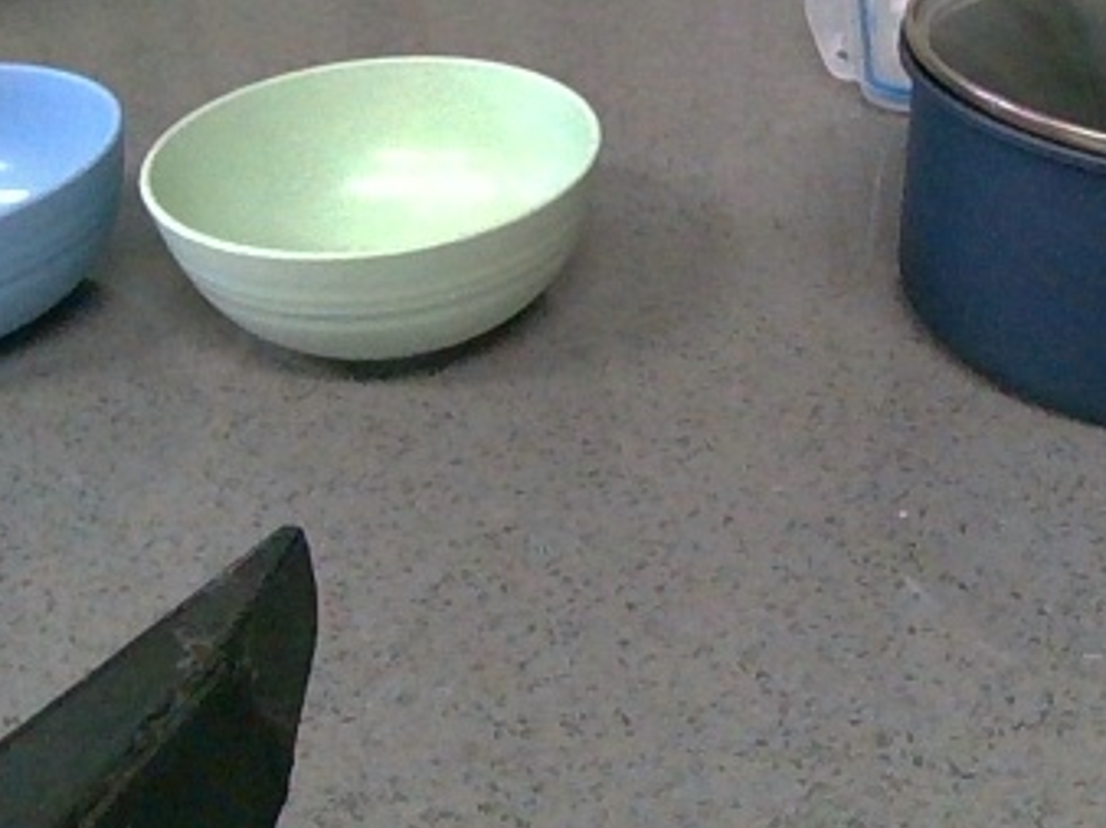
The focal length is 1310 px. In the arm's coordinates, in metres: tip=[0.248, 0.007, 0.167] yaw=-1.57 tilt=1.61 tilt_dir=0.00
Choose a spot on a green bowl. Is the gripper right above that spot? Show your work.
Green bowl: at (374, 204)
Spot straight below the gripper: below the picture
Error right in the picture ≈ -0.130 m
Error up in the picture ≈ 0.329 m
Picture right, in the arm's axes = (cos(yaw), sin(yaw)) = (cos(-1.57), sin(-1.57)) = (0.001, -1.000)
Picture up, in the arm's axes = (-sin(yaw), cos(yaw)) = (1.000, 0.001)
Move = error right × picture right + error up × picture up = -0.130 × (0.001, -1.000) + 0.329 × (1.000, 0.001) = (0.329, 0.130) m
New position = tip + move = (0.248, 0.007) + (0.329, 0.130) = (0.577, 0.137) m
Distance to move = √(0.329² + 0.130²) = 0.354 m
Lined up (within 0.02 m)? 0.354 ≥ 0.02, so no
